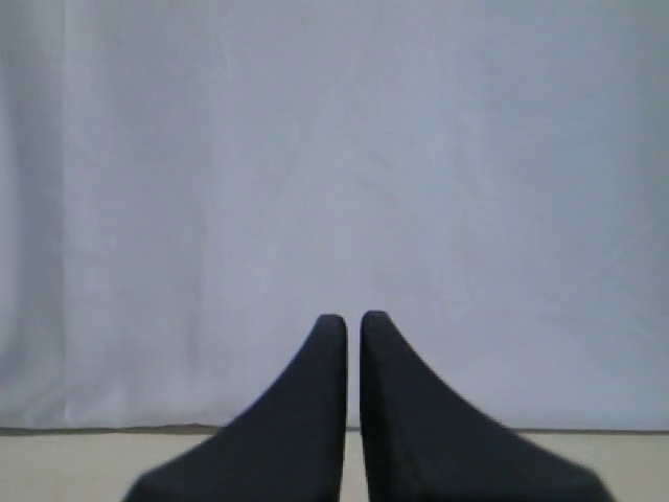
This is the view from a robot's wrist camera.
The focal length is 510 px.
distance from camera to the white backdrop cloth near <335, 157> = 660 mm.
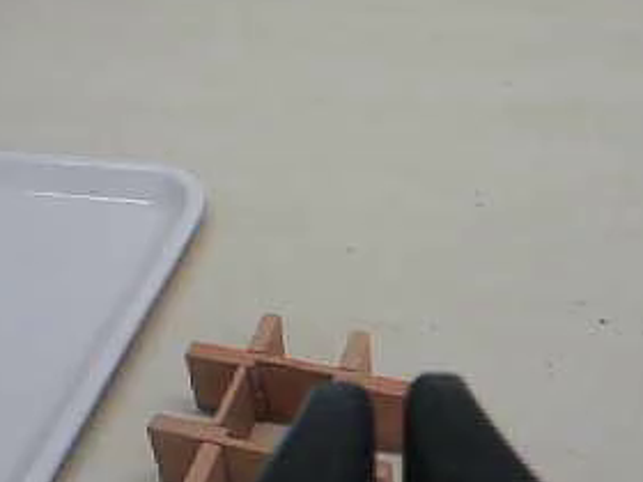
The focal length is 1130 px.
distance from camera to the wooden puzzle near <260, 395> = 358 mm.
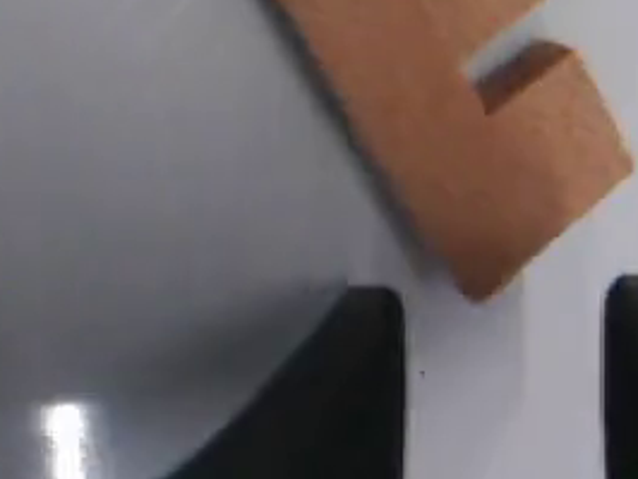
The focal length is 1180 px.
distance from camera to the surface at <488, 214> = 126 mm.
